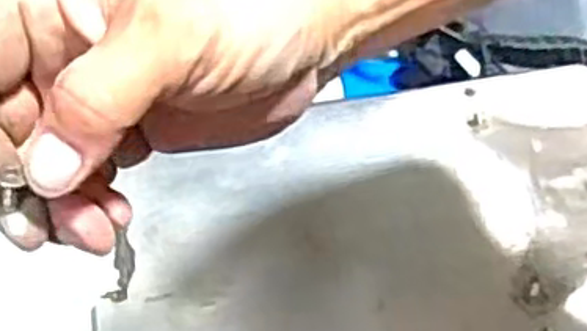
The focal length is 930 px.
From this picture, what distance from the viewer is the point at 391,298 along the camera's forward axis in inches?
25.62

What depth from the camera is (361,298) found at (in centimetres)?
65.1

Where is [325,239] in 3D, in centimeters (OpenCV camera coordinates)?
(2.2, 5.3, 67.8)

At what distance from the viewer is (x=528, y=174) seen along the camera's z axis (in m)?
0.71

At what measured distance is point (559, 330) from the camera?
641 millimetres

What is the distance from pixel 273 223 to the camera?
0.68 metres

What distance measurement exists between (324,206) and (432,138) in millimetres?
99

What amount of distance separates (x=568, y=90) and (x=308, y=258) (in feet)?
0.80

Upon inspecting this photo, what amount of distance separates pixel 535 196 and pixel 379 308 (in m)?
0.14

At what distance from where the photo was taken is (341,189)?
0.70 metres

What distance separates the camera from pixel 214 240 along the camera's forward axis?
67.4cm

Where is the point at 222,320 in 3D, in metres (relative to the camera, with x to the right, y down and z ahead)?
(-0.049, 0.108, 0.643)

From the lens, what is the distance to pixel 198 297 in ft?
2.14

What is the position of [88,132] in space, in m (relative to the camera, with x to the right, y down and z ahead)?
(-0.060, -0.010, 0.270)

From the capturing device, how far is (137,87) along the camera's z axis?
270 mm
